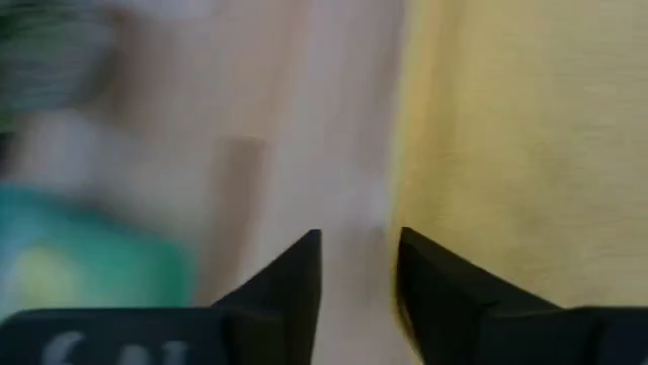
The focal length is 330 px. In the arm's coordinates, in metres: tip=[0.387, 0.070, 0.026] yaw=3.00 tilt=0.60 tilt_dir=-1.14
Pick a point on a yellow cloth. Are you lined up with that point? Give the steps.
Yellow cloth: pixel (520, 186)
Spot straight below the gripper: (378, 240)
Offset right in the image ≈ 0.055 m
Offset up in the image ≈ 0.021 m
Image right, in the arm's axes = (cos(yaw), sin(yaw)) = (cos(3.00), sin(3.00)) = (-0.990, 0.141)
Image up, in the arm's axes = (-sin(yaw), cos(yaw)) = (-0.141, -0.990)
Move = offset right · image right + offset up · image up = 0.055 · (-0.990, 0.141) + 0.021 · (-0.141, -0.990) = (-0.057, -0.013) m
Goal = tip + move = (0.387, 0.070) + (-0.057, -0.013) = (0.330, 0.057) m
Distance to move = √((-0.057)² + (-0.013)²) = 0.058 m
Lined up (within 0.02 m)? 0.058 ≥ 0.02, so no
